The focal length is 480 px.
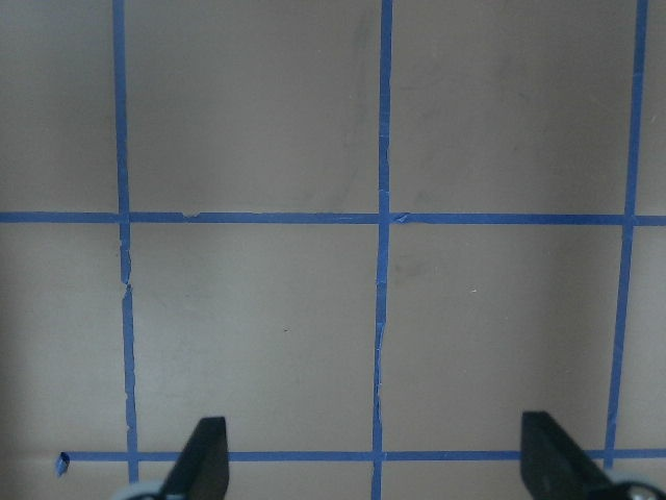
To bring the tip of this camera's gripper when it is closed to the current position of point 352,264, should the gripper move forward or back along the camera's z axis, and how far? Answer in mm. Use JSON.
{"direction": "forward", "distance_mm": 299}

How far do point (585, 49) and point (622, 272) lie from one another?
0.212 metres

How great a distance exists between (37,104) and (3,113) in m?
0.033

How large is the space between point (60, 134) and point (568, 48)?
470 mm

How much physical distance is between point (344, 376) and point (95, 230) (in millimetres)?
274

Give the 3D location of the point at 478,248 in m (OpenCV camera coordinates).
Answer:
(0.137, -0.003, 0.461)

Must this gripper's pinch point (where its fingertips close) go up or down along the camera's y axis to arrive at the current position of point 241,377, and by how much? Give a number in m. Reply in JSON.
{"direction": "down", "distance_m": 0.065}

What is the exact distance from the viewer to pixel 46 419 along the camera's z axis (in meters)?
0.471

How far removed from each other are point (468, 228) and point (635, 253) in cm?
16.4

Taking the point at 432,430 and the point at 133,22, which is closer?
the point at 133,22

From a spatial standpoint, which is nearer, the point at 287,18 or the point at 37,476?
the point at 287,18

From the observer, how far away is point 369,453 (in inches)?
19.00

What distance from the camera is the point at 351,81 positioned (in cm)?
44.0

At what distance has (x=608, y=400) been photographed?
48.1 cm

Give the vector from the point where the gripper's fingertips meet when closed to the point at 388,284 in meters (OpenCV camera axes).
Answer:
(0.040, -0.026, 0.302)

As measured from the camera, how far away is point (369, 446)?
0.482 m

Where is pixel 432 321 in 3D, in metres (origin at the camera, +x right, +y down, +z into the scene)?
(0.095, 0.067, 0.468)

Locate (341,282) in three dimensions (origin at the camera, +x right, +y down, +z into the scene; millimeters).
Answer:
(7, 30, 462)

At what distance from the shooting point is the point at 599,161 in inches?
17.83

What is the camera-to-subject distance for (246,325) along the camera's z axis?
18.29 inches

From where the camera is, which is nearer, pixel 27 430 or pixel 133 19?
pixel 133 19

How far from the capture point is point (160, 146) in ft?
1.454

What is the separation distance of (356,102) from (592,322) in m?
0.311

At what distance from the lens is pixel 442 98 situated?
0.443m

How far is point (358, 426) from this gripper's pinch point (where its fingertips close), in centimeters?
33.9
